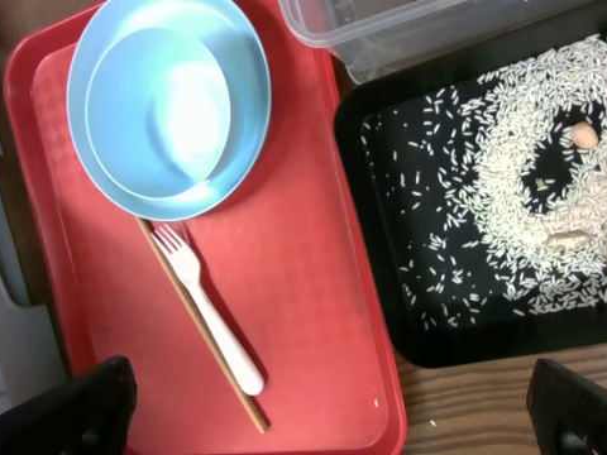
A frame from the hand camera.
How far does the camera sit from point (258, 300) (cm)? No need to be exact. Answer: 34
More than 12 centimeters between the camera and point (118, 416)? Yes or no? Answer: no
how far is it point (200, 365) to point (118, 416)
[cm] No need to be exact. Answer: 29
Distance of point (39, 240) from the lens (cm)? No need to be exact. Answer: 41
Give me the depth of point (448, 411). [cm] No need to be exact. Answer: 30
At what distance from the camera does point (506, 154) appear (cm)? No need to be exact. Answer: 26
